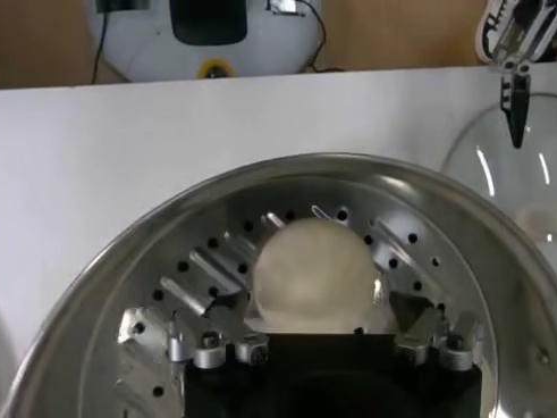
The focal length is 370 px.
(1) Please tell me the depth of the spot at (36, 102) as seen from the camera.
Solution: 14.4 in or so.
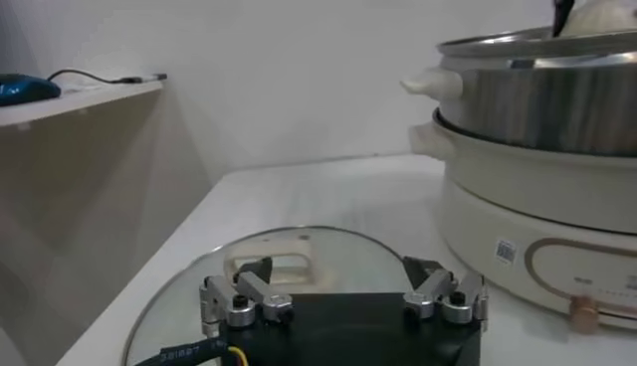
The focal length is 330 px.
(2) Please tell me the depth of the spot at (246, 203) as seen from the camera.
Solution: 22.3 in or so.
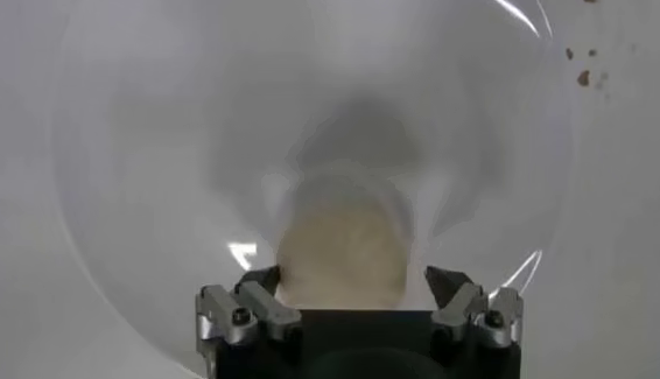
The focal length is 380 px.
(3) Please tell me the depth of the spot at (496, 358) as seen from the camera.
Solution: 5.4 in or so.
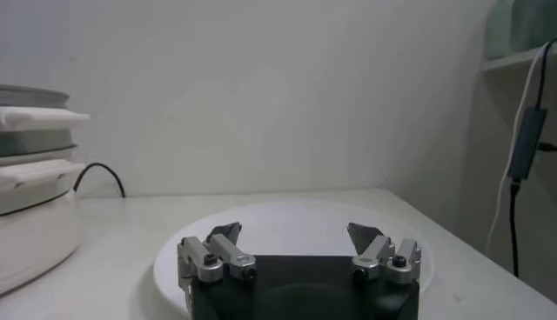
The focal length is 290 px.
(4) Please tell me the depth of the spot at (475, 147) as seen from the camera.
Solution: 26.7 in or so.
